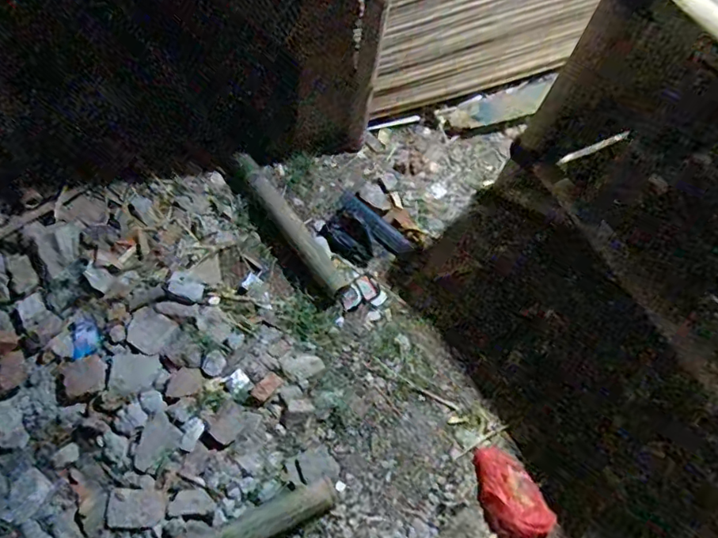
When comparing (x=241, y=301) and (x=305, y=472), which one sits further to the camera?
(x=241, y=301)

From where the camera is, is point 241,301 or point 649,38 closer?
point 649,38

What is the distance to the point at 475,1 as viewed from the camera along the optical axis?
163.1 centimetres

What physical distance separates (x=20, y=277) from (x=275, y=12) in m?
1.167

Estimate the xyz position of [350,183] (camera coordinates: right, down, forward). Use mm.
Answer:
(-36, -308, 1865)

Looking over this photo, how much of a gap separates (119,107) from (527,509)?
1.686 m

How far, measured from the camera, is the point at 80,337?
1.503 m

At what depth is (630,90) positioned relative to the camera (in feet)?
4.757

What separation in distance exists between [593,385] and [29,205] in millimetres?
1911

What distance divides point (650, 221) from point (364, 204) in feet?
2.776

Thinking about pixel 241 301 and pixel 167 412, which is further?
pixel 241 301

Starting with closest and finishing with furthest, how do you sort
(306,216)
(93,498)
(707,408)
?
(93,498) < (707,408) < (306,216)

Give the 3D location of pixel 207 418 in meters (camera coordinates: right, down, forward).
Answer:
(-0.428, 0.416, 1.438)

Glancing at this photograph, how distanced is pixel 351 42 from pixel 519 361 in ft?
3.513

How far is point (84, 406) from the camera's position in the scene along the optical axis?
4.684 feet

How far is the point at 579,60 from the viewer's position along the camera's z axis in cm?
143.4

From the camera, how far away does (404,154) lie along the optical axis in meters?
1.945

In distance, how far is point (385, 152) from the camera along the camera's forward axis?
6.369 ft

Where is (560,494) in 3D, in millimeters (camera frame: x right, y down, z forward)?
(500, 563, 1409)

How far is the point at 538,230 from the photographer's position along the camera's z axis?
1.685 metres

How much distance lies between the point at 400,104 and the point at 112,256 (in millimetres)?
1133

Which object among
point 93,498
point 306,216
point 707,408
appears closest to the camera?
point 93,498

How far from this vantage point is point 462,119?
1.992m
